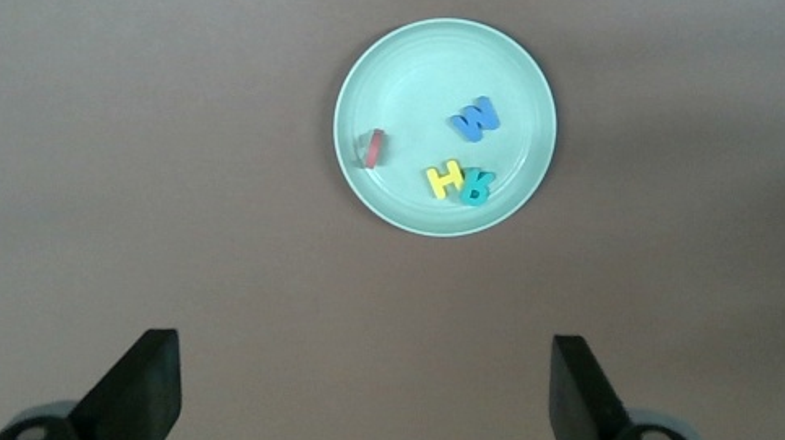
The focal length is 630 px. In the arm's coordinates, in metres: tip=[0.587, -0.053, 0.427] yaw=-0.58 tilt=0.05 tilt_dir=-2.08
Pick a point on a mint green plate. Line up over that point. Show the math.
Mint green plate: pixel (428, 69)
Spot straight below the gripper: (394, 131)
Error right in the picture ≈ 0.032 m
Error up in the picture ≈ 0.057 m
Picture right, in the arm's axes = (cos(yaw), sin(yaw)) = (cos(-0.58), sin(-0.58)) = (0.836, -0.548)
Picture up, in the arm's axes = (-sin(yaw), cos(yaw)) = (0.548, 0.836)
Move = error right × picture right + error up × picture up = 0.032 × (0.836, -0.548) + 0.057 × (0.548, 0.836) = (0.058, 0.030) m
Target = tip + move = (0.587, -0.053) + (0.058, 0.030) = (0.645, -0.023) m
Length of the move = √(0.058² + 0.030²) = 0.065 m
Lined up before moving (within 0.02 m)? 0.065 ≥ 0.02, so no
